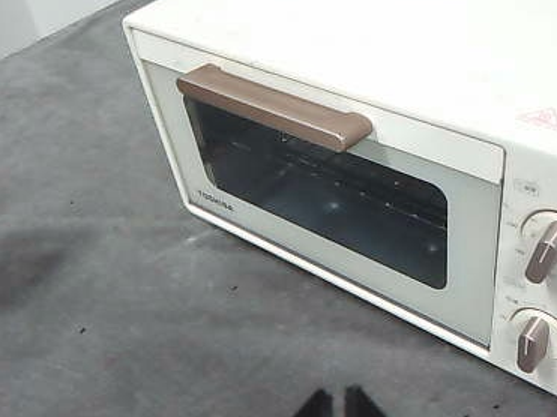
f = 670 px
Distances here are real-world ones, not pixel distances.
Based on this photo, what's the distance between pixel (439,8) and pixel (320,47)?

I get 8.3 cm.

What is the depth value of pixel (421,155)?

Close to 36.5 cm.

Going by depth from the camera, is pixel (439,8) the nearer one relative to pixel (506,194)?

No.

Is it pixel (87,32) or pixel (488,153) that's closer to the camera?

Pixel (488,153) is in front.

